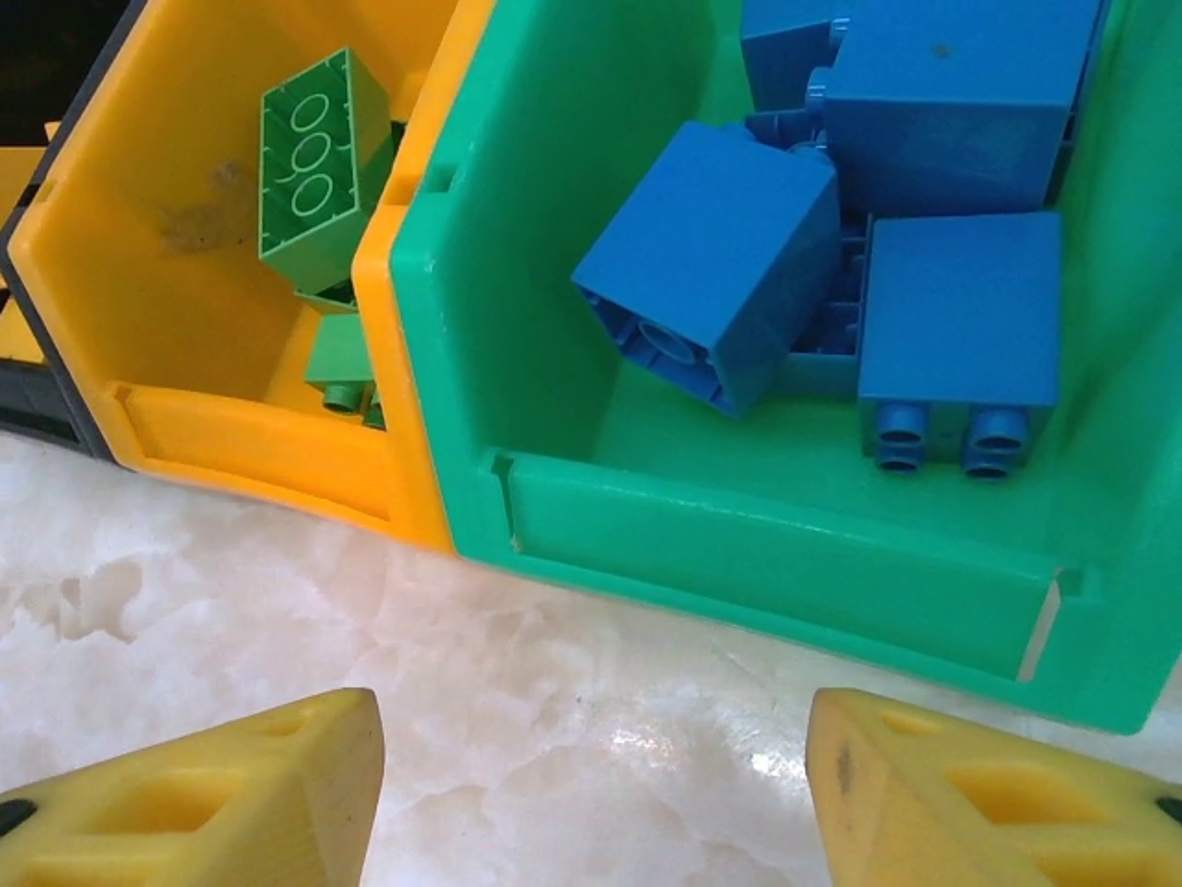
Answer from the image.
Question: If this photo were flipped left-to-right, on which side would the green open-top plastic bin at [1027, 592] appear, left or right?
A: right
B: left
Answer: B

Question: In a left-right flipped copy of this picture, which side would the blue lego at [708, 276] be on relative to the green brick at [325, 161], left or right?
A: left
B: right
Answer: A

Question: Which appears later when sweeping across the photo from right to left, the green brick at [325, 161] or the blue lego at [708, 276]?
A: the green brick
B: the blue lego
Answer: A

